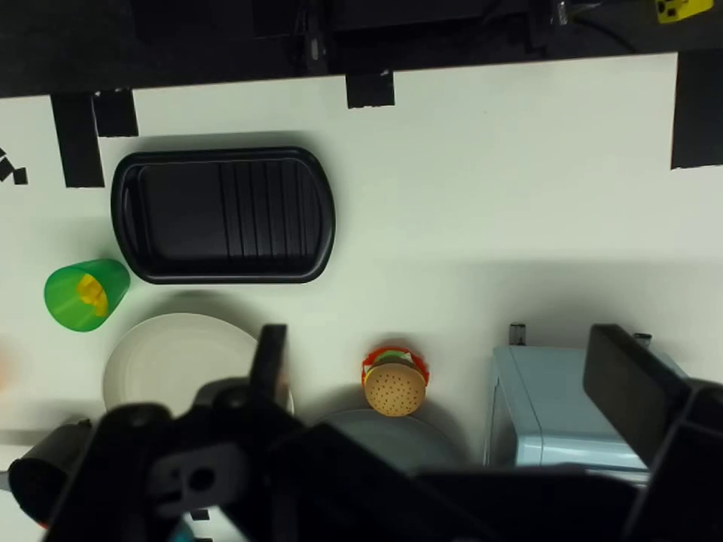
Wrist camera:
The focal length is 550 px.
closest to lens, the white table at (544, 166) or the pale plate at (182, 360) - the white table
range to the point at (37, 71) - 135 cm
camera range to the black ribbed tray at (224, 214) - 63 cm
the point at (126, 368) depth value - 70 cm
the burger at (396, 388) observed depth - 62 cm
